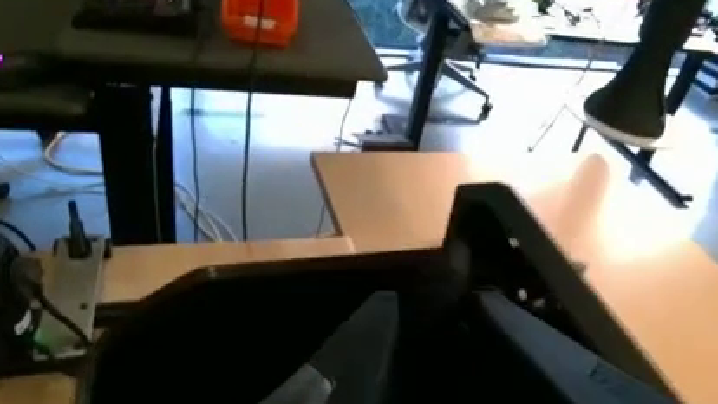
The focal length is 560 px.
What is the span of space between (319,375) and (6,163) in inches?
92.95

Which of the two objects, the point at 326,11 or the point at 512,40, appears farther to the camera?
the point at 512,40

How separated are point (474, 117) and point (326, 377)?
9.728ft

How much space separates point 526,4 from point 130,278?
179.9 cm

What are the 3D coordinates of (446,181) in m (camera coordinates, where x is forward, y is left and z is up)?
(1.135, -0.179, 0.041)

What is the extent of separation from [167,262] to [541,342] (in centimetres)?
69.9

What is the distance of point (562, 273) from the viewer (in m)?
0.14

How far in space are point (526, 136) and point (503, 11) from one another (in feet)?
3.34

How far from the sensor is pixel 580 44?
6.468 feet

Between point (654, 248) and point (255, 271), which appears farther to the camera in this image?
point (654, 248)

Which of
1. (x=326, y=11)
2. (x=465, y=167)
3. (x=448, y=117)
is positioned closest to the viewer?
(x=326, y=11)

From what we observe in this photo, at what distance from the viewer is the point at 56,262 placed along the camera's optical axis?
2.186 ft

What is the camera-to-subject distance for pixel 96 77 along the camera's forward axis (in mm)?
770

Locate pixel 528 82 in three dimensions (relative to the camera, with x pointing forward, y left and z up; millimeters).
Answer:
(3432, -1042, 734)

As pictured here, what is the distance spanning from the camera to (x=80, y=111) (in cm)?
79.3

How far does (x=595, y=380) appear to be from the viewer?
0.218 feet

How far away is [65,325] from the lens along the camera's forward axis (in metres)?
0.59

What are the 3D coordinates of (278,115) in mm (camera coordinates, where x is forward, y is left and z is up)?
(2782, 389, 421)

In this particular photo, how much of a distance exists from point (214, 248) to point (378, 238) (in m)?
0.30

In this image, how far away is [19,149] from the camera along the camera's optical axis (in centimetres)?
214.3

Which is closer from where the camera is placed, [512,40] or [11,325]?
[11,325]

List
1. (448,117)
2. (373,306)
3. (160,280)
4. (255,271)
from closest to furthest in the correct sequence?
1. (373,306)
2. (255,271)
3. (160,280)
4. (448,117)

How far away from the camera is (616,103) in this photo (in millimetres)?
1660
